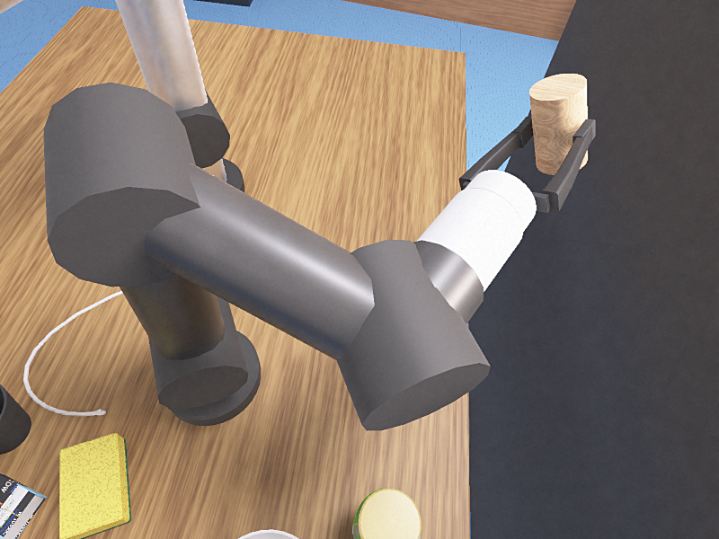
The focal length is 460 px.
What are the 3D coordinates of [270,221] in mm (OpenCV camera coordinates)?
(-64, -35, 337)

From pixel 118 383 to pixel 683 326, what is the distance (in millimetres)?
746

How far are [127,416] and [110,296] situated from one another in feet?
0.66

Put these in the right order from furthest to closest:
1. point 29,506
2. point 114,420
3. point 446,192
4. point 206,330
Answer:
point 446,192, point 114,420, point 29,506, point 206,330

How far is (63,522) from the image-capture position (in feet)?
1.73

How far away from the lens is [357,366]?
1.074 feet

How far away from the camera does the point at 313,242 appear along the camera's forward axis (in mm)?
343

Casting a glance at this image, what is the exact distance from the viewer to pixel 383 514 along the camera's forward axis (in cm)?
49.1

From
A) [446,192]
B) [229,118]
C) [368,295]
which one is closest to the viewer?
[368,295]

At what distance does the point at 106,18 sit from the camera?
3.890ft

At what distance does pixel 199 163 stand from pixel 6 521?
0.52 m

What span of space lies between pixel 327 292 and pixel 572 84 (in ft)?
1.11

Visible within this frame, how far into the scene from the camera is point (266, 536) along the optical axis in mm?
529

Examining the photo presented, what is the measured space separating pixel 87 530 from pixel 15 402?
187 millimetres

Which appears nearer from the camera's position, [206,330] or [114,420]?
[206,330]

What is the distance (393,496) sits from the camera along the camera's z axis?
0.50 meters

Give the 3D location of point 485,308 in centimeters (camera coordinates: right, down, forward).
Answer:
(41.0, 12.7, 150.2)

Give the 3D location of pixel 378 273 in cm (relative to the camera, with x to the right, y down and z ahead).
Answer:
(1.4, 0.3, 34.3)

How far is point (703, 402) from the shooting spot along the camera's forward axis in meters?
0.51

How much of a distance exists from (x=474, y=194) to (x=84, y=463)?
55.2 centimetres

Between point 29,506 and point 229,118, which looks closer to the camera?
point 29,506

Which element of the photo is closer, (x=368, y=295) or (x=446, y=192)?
(x=368, y=295)

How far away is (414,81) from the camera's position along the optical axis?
1.10 m
